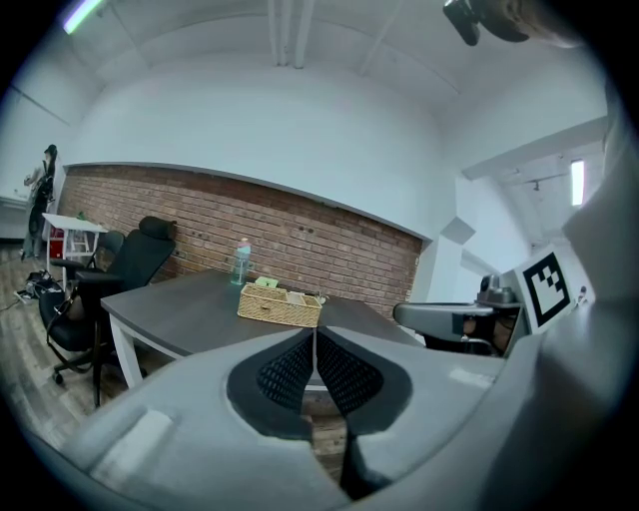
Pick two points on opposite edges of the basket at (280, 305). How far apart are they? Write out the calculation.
True span ≈ 30.3 cm
Edge pixels: (239, 299), (319, 314)
Span in the image = sqrt((319 - 239)^2 + (314 - 299)^2) = 81 px
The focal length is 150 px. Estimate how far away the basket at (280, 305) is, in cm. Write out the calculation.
Distance = focal length * true span / span in the image = 150 * 30.3 / 81 = 56.1 cm
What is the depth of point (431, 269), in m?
1.16
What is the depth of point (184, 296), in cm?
45.7
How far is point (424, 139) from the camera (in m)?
1.17
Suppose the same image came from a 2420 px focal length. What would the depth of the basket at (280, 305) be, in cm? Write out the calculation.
Distance = focal length * true span / span in the image = 2420 * 30.3 / 81 = 905.3 cm
